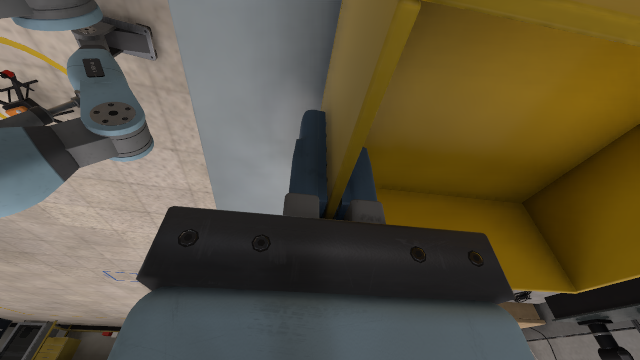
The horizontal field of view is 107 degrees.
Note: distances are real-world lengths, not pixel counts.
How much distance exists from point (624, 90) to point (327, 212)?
0.594 ft

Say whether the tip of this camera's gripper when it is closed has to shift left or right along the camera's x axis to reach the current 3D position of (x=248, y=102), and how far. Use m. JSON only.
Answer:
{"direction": "left", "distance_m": 0.047}

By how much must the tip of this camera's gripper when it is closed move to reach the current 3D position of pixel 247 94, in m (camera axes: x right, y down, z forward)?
(-0.047, -0.031, 0.018)

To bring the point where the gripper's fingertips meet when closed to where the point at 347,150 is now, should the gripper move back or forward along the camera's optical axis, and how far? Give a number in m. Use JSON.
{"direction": "back", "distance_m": 0.066}

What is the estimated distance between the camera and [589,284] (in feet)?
0.54

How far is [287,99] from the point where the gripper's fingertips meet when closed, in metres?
0.04

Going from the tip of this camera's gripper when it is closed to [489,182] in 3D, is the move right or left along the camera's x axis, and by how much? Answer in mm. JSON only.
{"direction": "right", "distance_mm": 136}

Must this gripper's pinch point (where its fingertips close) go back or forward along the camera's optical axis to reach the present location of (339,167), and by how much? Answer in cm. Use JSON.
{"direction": "back", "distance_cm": 5.9}

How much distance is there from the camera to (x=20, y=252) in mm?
2609

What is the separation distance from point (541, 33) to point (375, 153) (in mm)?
99

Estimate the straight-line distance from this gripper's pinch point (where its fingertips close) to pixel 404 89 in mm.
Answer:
53

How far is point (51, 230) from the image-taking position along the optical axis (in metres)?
2.20

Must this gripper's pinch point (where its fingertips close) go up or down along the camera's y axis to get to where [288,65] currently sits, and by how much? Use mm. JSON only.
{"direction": "up", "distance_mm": 43}

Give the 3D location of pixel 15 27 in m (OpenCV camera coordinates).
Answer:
(-1.142, -0.572, 0.903)

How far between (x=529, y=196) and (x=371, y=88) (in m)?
0.24

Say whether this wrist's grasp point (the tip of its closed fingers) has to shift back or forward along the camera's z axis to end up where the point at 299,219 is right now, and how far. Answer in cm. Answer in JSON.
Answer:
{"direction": "back", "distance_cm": 6.1}

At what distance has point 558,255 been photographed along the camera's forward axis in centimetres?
18.5

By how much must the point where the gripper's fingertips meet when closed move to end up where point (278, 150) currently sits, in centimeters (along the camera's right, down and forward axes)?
(-3.4, -0.2, 5.5)

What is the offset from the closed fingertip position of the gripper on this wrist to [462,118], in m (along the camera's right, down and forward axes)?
(0.085, -0.017, 0.017)

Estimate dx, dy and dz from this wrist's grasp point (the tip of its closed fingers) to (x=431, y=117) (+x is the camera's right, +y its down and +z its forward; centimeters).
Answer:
(6.6, -1.7, 1.7)
